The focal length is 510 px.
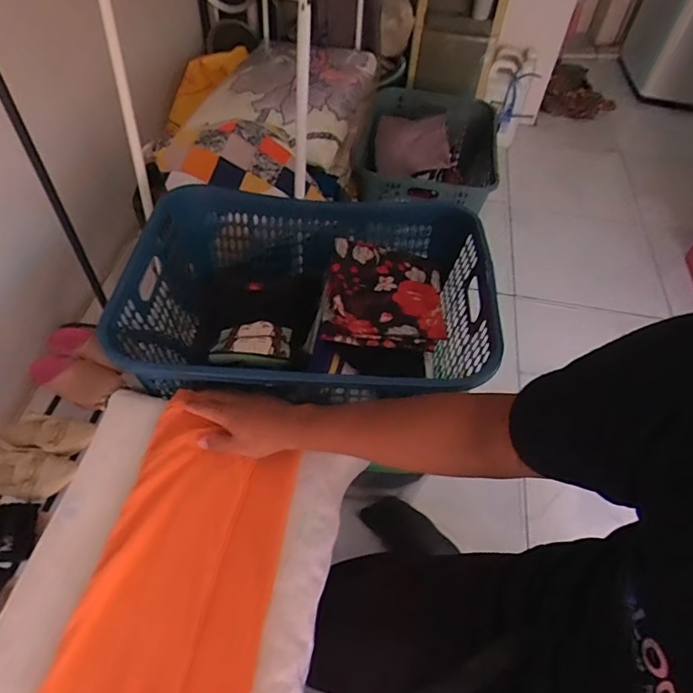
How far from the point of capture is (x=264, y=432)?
634 mm

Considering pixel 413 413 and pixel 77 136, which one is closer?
pixel 413 413

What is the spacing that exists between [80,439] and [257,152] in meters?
0.748

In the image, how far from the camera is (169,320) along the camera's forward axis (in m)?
0.901

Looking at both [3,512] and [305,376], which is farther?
[3,512]

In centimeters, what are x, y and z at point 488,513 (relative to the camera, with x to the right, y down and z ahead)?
(31.9, 37.5, 114.8)

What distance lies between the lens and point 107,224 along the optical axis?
1.178 metres

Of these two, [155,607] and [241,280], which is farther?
[241,280]

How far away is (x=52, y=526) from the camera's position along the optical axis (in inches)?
23.73

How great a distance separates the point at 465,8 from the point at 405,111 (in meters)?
0.366

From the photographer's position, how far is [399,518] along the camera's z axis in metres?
1.180

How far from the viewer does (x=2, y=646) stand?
20.72 inches

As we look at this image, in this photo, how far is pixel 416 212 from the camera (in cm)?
93.2

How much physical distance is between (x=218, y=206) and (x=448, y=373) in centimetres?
52.1

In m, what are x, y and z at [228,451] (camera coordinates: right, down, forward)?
(-0.150, 0.133, 0.650)

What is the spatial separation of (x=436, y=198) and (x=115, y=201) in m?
0.916

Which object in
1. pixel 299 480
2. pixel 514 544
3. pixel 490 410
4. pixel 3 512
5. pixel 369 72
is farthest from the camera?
pixel 369 72

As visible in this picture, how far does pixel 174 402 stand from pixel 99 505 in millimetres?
155

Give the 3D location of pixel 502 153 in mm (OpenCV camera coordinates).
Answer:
(763, -944, 2498)

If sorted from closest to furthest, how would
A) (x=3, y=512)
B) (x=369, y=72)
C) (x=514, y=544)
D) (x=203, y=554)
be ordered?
(x=203, y=554)
(x=3, y=512)
(x=514, y=544)
(x=369, y=72)

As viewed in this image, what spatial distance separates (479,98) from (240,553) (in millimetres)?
1912

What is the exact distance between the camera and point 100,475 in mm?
649

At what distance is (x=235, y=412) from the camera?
25.62 inches
